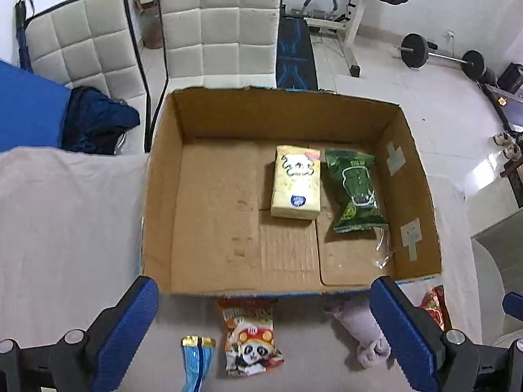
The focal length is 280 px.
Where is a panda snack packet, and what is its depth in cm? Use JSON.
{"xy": [252, 338], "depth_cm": 28.5}
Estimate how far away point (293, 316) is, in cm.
31.7
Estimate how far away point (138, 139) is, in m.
0.736
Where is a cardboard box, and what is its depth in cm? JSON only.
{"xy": [161, 181], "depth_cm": 29.7}
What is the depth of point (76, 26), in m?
0.520
